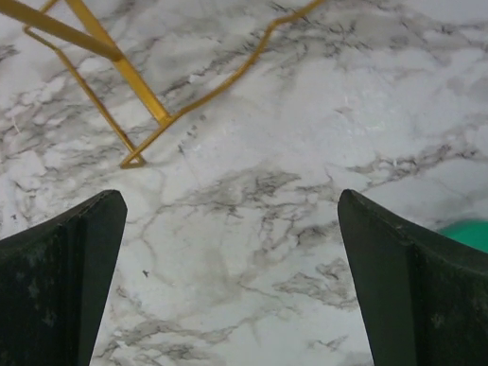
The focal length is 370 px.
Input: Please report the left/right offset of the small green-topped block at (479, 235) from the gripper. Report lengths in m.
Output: 0.184 metres to the right.
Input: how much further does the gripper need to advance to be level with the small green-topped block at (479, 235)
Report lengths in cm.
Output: 4.7 centimetres.
